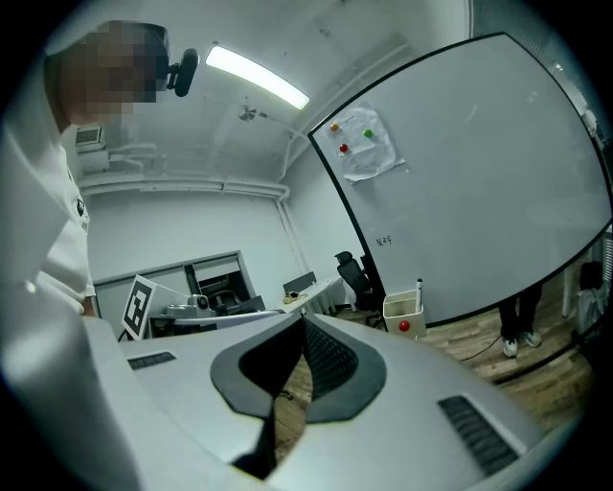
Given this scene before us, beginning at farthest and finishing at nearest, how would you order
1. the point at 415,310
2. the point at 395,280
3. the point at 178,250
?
the point at 178,250, the point at 395,280, the point at 415,310

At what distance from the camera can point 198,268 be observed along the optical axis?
70.80 inches

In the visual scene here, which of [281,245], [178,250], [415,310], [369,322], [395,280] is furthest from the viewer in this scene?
[281,245]

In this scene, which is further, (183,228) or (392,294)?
(183,228)

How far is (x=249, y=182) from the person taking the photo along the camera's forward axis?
2301mm

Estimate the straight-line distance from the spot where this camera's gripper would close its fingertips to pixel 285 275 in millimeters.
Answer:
2646

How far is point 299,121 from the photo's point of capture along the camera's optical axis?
2124 mm

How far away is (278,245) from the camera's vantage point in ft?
9.167

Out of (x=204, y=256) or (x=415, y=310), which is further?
(x=204, y=256)

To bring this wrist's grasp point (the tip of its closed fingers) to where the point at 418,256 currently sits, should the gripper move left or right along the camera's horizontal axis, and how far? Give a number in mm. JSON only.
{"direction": "right", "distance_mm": 358}

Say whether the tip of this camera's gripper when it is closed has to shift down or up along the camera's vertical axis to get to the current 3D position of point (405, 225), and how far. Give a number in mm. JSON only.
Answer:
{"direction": "up", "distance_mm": 115}

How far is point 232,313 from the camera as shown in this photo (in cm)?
102.6

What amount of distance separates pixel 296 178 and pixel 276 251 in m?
1.611

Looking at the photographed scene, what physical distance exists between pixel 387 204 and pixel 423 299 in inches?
13.35

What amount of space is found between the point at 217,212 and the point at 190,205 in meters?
0.451

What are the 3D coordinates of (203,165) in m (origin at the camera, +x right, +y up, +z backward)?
(-1.788, 1.393, -2.013)

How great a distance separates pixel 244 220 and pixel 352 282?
2044 mm

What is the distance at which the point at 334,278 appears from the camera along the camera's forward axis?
2.612 meters

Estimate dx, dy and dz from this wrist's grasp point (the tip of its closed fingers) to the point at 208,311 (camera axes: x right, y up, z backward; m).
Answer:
(-0.132, -0.040, -0.066)

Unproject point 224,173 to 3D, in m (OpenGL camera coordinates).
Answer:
(-1.500, 1.328, -2.285)

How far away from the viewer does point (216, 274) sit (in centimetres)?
197.5

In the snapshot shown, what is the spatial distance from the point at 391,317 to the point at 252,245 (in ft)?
7.787

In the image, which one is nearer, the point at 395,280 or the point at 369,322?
the point at 395,280

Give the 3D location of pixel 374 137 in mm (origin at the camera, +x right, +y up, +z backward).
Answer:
(231, 371, -404)

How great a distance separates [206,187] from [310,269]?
7.975 ft

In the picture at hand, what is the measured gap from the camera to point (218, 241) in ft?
6.658

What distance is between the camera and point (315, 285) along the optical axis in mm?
2613
